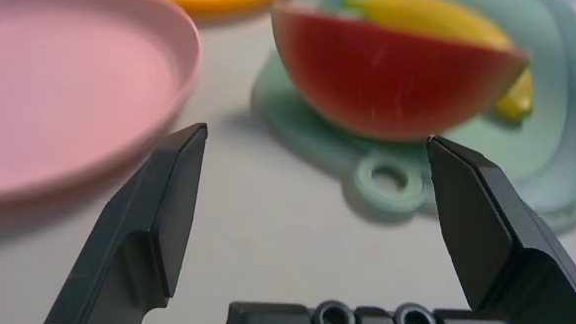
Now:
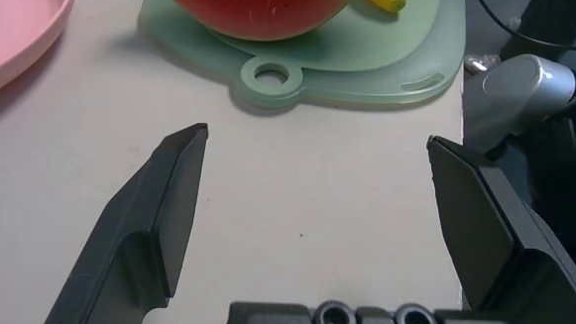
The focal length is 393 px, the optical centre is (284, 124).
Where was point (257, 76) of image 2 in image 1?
[373, 177]
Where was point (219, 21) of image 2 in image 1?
[339, 114]
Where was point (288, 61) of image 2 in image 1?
[408, 166]
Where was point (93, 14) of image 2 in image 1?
[210, 85]
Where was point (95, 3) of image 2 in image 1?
[212, 73]
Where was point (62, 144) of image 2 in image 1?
hidden
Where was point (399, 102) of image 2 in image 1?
hidden
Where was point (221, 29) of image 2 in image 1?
[339, 121]
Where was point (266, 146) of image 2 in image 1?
[380, 259]
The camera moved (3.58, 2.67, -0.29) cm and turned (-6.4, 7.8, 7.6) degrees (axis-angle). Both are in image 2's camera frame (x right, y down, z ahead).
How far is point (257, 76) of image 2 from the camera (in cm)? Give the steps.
Same point in image 1: (373, 177)
Lens distortion: small
Corrected for the turn = (373, 177) rotated by (6.4, -7.8, -7.6) degrees = (321, 124)
Shift in x = 321 - 257 = 64 px
Pixels from centre = 321 - 284 = 37 px
Depth = (focal length · move right - pixels from centre · move ahead) / shift = (393 · 3.58 - 37 · (-0.29)) / 64 = (1406.94 - (-10.73)) / 64 = 1417.67 / 64 = 22.2 cm
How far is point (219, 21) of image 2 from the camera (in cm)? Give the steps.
Same point in image 1: (339, 114)
Lens distortion: small
Corrected for the turn = (339, 114) rotated by (6.4, -7.8, -7.6) degrees = (281, 66)
Shift in x = 281 - 219 = 62 px
Pixels from centre = 281 - 284 = -3 px
Depth = (focal length · move right - pixels from centre · move ahead) / shift = (393 · 3.58 - (-3) · (-0.29)) / 62 = (1406.94 - 0.87) / 62 = 1406.07 / 62 = 22.7 cm
